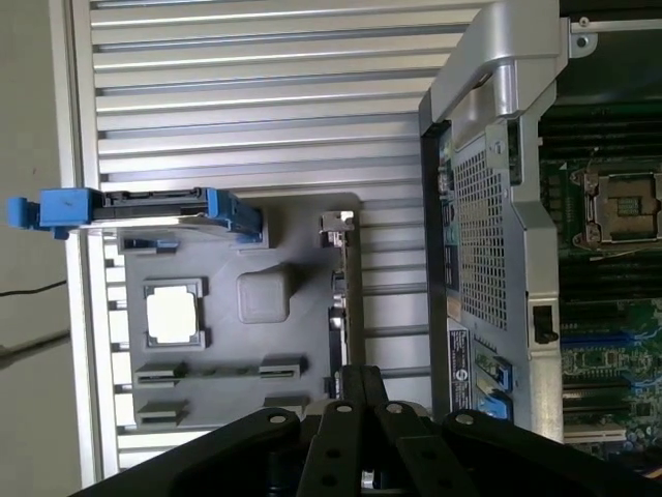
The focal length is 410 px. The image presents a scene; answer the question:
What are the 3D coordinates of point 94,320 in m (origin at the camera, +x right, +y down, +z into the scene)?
(-0.222, 0.063, 0.380)

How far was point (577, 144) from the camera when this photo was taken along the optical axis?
35.4 cm

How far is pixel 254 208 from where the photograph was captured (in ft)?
1.09

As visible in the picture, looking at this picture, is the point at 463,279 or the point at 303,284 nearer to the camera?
the point at 463,279

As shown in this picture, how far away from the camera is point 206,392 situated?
1.232ft

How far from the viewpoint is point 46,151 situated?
4.049ft

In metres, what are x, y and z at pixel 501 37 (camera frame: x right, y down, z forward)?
(0.087, -0.111, 0.209)

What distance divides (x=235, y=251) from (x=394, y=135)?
7.10 inches

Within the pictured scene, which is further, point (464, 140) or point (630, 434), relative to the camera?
point (630, 434)

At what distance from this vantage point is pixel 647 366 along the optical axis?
0.36 metres

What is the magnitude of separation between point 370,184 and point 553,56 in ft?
0.63

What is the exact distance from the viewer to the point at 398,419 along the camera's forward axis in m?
0.11

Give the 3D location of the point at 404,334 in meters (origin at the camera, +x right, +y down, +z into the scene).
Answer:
(0.068, 0.076, 0.381)

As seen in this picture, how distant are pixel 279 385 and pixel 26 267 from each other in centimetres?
125.7

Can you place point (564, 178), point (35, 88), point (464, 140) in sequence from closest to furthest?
point (464, 140)
point (564, 178)
point (35, 88)

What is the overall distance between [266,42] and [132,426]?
38.0 centimetres

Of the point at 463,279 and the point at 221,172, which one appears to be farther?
the point at 221,172

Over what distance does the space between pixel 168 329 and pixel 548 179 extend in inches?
14.05

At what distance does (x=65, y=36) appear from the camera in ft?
1.24

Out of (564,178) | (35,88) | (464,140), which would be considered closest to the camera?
(464,140)

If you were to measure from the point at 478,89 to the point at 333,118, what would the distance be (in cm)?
15.8

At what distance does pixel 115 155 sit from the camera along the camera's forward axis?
37.9cm

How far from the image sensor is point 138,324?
1.218 feet
